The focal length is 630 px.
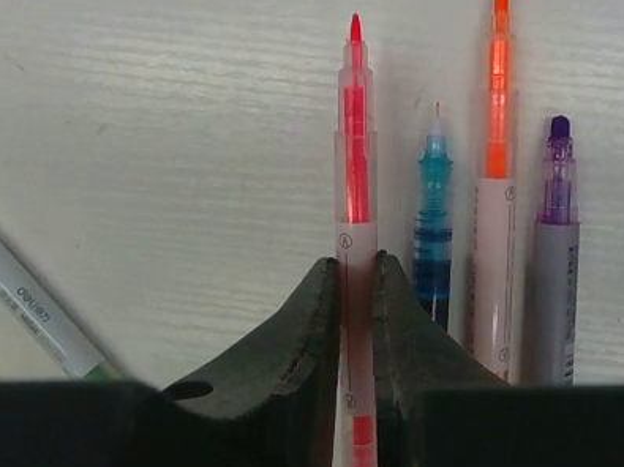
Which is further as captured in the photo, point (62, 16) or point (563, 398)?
point (62, 16)

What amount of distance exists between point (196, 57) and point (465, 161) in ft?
0.25

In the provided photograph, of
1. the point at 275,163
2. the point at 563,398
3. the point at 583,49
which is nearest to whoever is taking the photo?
the point at 563,398

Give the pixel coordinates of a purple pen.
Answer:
(555, 248)

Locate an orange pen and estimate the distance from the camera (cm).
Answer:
[496, 186], 14.7 cm

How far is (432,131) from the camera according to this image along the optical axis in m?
0.15

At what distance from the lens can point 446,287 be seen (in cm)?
15.5

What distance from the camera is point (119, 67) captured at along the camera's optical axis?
17.0 cm

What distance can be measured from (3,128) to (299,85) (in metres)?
0.09

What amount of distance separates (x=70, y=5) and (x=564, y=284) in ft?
0.48

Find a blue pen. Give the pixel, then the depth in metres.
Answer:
(433, 226), 0.152 metres

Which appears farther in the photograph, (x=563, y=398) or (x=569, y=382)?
(x=569, y=382)

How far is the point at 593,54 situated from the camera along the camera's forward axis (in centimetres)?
14.1

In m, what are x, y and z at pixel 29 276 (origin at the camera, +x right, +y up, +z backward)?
(-0.078, -0.012, -0.184)

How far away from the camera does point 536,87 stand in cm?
14.6

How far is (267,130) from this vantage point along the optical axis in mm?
164

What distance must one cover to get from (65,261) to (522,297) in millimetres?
125

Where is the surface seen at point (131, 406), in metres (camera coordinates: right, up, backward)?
(-0.010, -0.010, -0.037)

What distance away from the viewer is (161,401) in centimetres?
4.2

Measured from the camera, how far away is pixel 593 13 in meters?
0.14

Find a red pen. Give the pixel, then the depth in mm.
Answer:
(356,139), 148 mm
